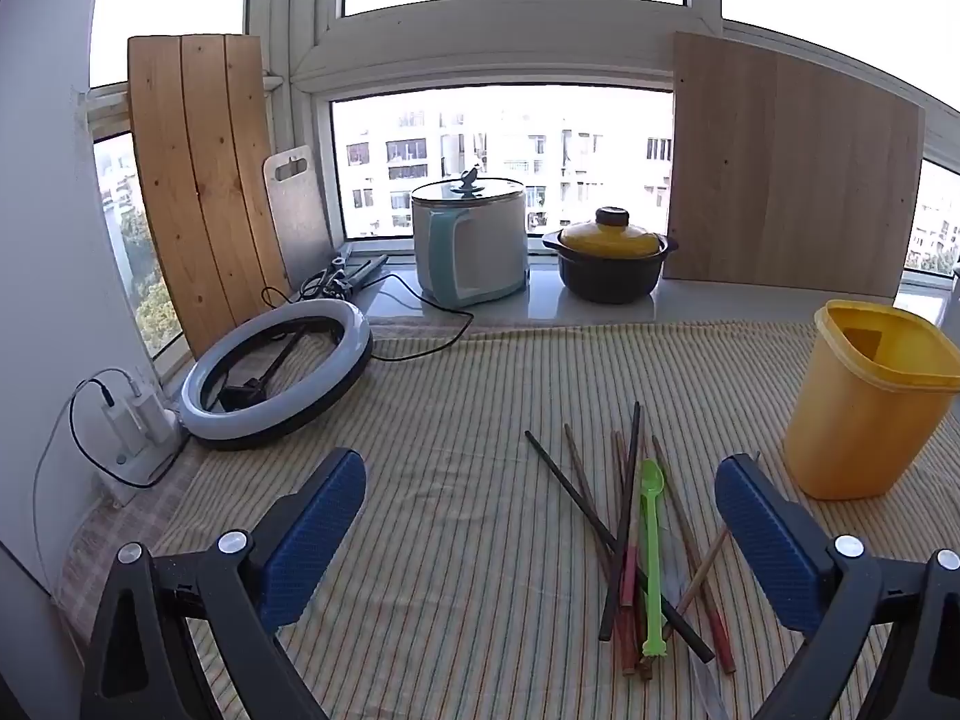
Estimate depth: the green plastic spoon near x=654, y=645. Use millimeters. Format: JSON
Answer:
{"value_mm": 181}
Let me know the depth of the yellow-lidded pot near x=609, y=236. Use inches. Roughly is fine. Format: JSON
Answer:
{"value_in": 22}
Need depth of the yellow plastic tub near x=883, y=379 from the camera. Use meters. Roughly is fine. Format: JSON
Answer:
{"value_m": 0.21}
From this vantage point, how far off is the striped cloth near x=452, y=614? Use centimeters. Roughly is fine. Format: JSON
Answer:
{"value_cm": 22}
